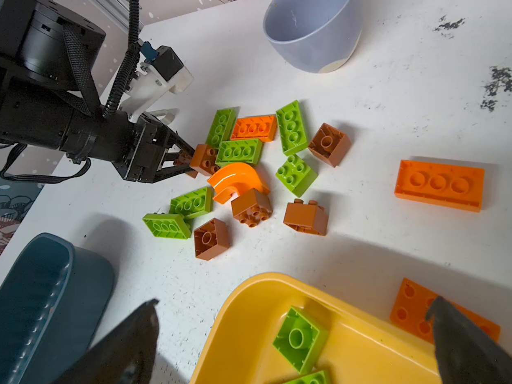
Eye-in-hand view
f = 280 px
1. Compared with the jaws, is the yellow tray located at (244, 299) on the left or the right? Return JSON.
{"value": "left"}
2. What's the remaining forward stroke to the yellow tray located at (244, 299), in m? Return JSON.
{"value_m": 0.085}
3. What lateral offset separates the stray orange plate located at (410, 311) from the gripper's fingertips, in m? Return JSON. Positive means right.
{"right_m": 0.085}
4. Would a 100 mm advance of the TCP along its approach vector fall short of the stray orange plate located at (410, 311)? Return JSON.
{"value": false}
